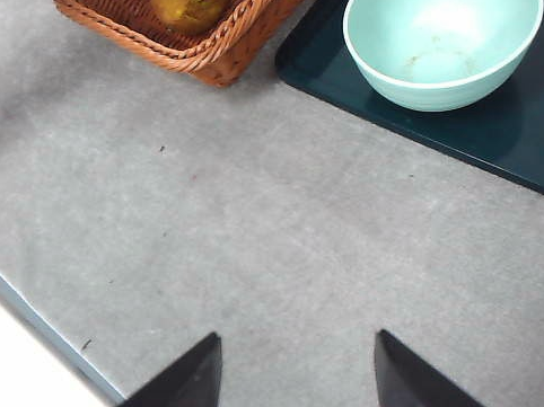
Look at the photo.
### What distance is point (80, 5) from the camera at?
The depth of point (80, 5) is 0.429 m.

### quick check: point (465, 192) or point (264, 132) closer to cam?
Of point (465, 192) and point (264, 132), the shallower in depth is point (465, 192).

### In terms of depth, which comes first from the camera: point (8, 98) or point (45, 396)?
Between point (8, 98) and point (45, 396), the one that comes first in depth is point (45, 396).

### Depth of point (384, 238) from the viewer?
The z-distance from the camera to point (384, 238) is 0.325 m.

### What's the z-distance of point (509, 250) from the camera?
From the lens, point (509, 250) is about 0.298 m away.

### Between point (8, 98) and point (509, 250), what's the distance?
The distance separating point (8, 98) and point (509, 250) is roughly 0.456 m.

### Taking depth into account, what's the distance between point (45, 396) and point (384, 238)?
The estimated distance from point (384, 238) to point (45, 396) is 0.249 m.

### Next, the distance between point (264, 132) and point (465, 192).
The straight-line distance between point (264, 132) and point (465, 192) is 0.155 m.

